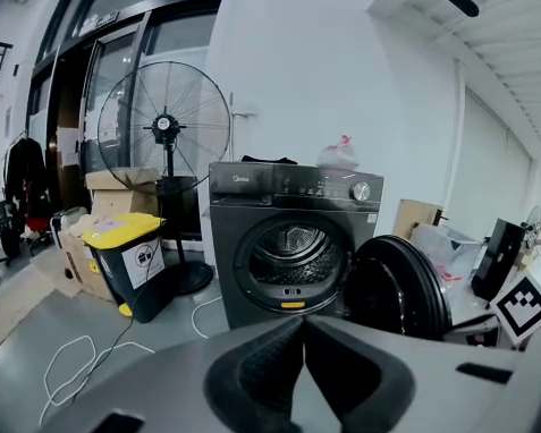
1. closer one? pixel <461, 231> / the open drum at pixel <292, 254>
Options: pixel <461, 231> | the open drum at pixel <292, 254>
the open drum at pixel <292, 254>
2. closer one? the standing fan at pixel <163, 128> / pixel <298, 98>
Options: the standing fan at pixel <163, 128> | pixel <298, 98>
the standing fan at pixel <163, 128>
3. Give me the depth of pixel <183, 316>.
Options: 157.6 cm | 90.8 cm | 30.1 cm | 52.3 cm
90.8 cm
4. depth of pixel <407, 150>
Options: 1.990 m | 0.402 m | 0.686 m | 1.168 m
1.168 m
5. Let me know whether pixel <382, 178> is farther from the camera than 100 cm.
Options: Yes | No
No
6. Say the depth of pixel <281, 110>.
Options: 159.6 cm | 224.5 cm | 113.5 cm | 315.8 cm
113.5 cm
